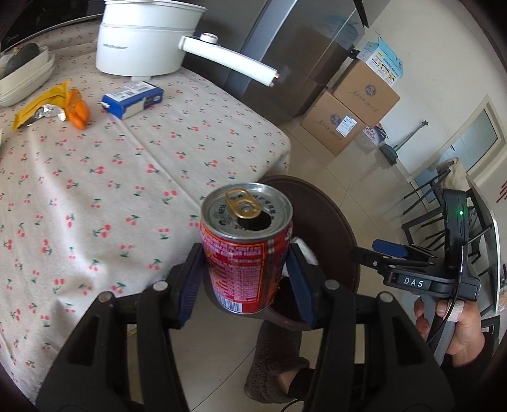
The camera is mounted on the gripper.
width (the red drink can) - 2 in.
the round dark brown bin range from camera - 15 in.
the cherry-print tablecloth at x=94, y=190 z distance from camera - 6 in.
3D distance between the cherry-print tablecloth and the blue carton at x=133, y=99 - 6 in.
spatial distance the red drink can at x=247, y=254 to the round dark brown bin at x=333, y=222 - 13 in.
